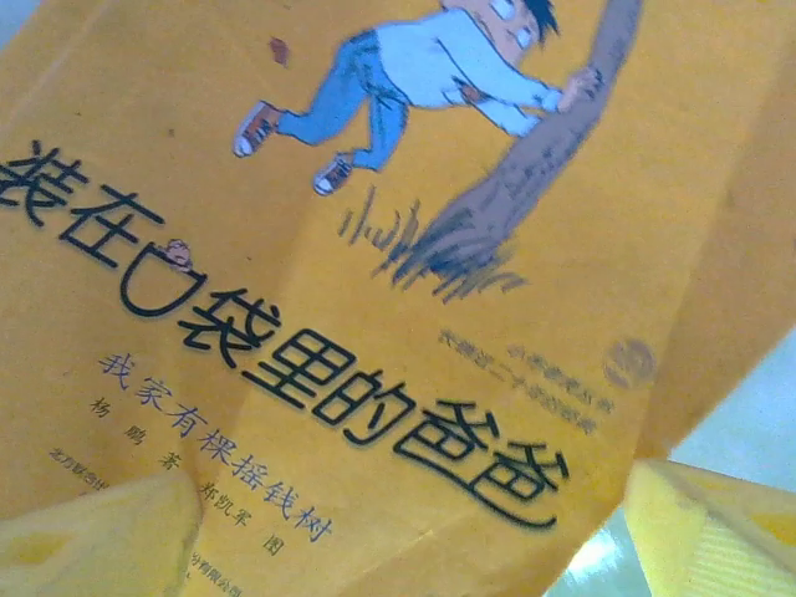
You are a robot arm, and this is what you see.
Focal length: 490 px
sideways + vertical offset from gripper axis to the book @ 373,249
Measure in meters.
The in-plane displacement from the gripper axis to the book @ 373,249 amounts to 0.007m to the left and 0.039m up.
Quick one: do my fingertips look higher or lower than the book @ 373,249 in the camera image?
The fingertips are lower in the camera image.
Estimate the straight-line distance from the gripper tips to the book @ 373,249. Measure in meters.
The distance from the fingertips to the book @ 373,249 is 0.048m.
